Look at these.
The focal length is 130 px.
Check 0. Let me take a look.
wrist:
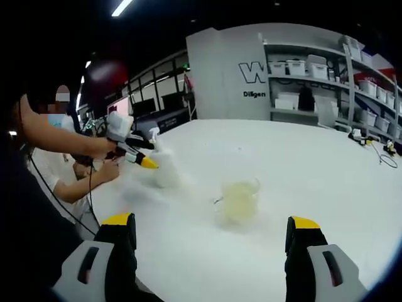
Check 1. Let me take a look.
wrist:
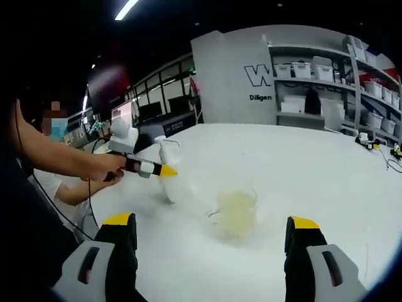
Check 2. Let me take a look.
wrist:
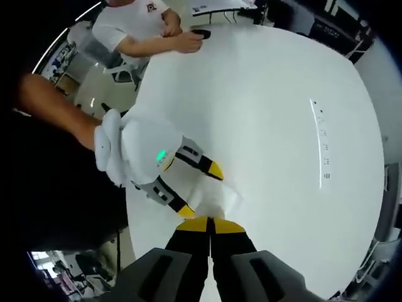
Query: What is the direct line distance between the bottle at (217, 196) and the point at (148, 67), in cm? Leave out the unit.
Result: 51.9
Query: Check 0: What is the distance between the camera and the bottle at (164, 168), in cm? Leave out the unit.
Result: 38.8
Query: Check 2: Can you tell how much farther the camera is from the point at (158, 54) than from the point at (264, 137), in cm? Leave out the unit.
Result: 10.0
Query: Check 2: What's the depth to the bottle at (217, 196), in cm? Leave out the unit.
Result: 17.9
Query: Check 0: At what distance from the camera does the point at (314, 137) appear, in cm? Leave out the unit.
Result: 60.7
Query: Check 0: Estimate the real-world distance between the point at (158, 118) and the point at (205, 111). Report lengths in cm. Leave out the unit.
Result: 113.9
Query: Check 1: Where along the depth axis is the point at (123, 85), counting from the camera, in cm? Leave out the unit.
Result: 59.4
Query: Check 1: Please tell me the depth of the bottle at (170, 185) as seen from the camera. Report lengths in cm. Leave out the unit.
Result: 34.0
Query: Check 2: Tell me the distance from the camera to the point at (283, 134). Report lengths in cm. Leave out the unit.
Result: 30.1
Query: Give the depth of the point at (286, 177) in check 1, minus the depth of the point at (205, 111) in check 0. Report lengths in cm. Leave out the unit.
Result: -259.1
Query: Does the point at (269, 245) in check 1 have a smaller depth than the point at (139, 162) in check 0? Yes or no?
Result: yes
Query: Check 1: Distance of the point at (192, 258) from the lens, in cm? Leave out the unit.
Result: 20.9
